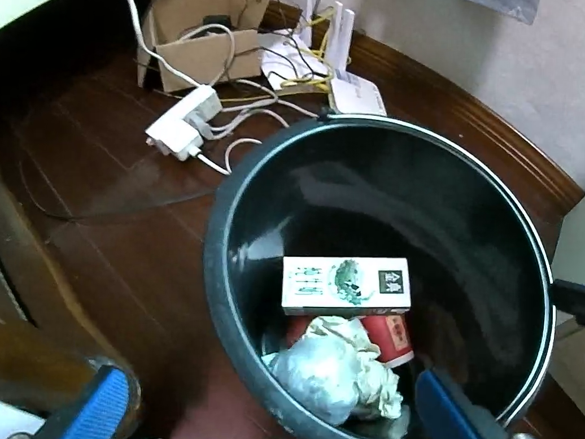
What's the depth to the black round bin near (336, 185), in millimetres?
294 mm

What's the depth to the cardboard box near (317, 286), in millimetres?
341 mm

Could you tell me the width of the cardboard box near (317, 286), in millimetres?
59 mm

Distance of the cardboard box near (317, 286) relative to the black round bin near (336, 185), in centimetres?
10.3 cm

